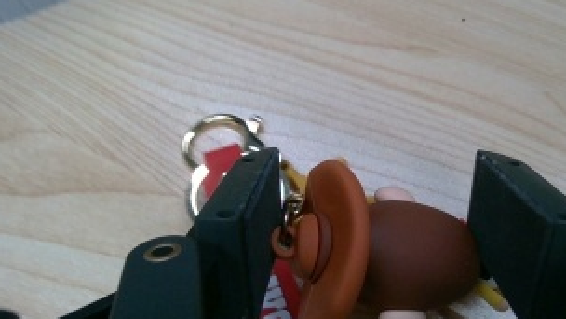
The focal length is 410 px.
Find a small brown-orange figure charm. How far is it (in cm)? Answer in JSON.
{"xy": [384, 256], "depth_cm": 8.1}
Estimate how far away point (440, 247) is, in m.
0.084
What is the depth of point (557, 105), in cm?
15.0
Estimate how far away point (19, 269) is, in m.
0.116
